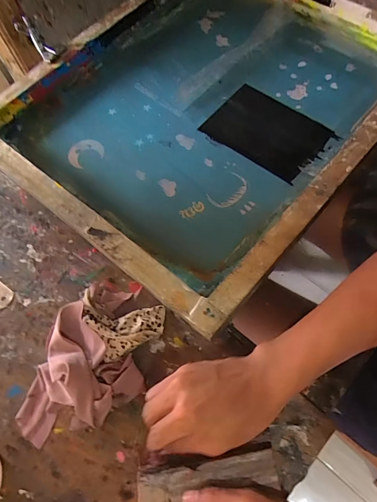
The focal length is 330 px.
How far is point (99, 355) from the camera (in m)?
0.321
